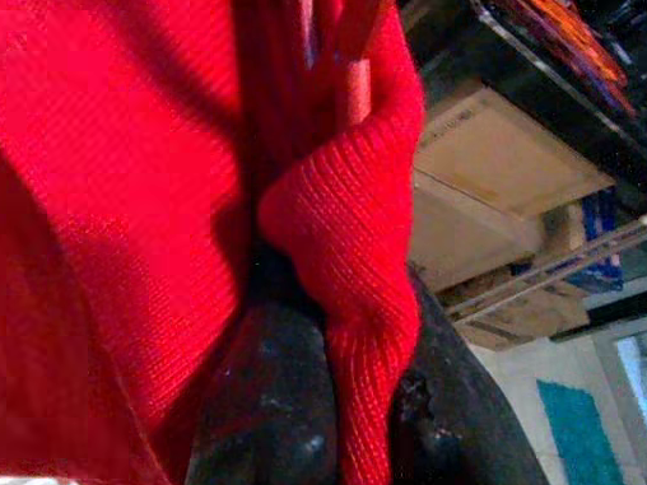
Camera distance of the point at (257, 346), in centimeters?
6.0
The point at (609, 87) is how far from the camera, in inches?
37.9
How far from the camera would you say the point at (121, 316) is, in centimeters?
7.6
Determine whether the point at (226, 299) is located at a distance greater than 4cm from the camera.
yes
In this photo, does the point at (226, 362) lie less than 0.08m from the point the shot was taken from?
yes
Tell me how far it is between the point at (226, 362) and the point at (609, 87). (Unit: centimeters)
109.0
